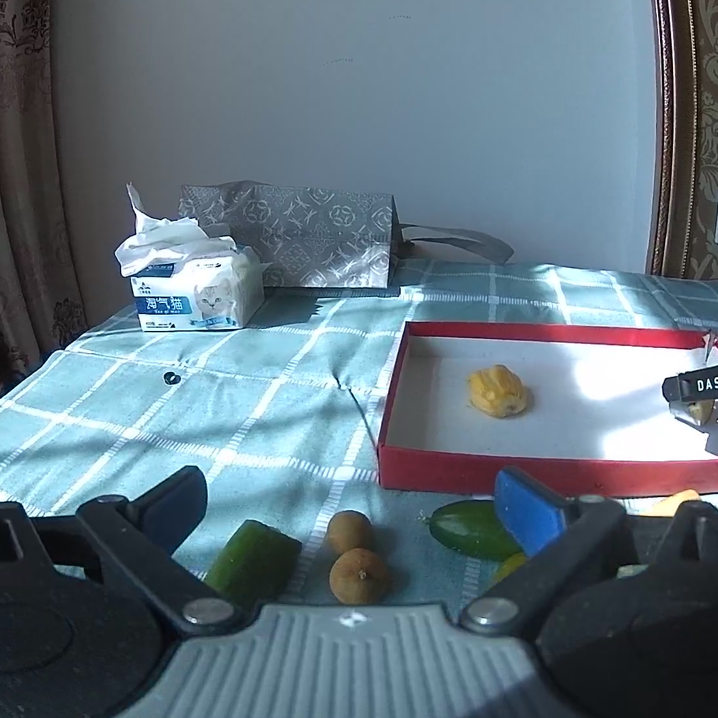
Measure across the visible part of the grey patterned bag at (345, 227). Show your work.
True size ~ 11.6 cm
Edges: (340, 287), (349, 192)
Size in pixels = sqrt((349 - 340)**2 + (287 - 192)**2) = 95 px
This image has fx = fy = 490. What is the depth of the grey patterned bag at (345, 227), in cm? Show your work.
Depth = focal length * true size / size in pixels = 490 * 11.6 / 95 = 59.8 cm
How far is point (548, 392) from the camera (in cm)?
37.0
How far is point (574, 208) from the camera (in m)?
0.758
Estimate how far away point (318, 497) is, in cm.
29.2
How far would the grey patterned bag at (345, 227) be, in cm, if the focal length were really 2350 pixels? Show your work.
Depth = focal length * true size / size in pixels = 2350 * 11.6 / 95 = 286.9 cm
